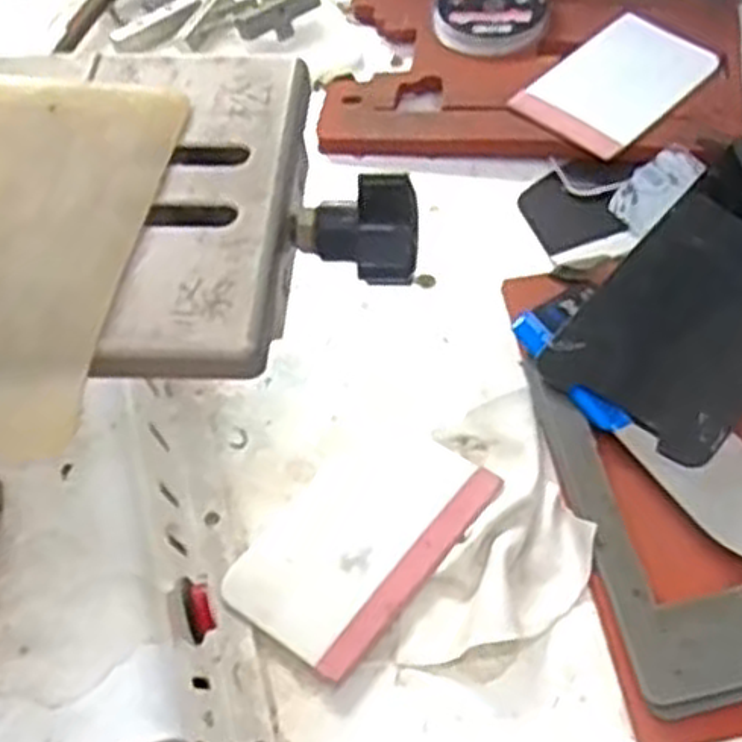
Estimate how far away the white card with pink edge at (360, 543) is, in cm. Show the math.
Edge pixels: (437, 442), (273, 642)
Actual size ≈ 7.9 cm
Apparent size = sqrt((437 - 273)^2 + (642 - 442)^2) = 259 px
Focal length ≈ 1020 px
Distance from the camera = focal length * actual size / apparent size = 1020 * 7.9 / 259 = 31.1 cm
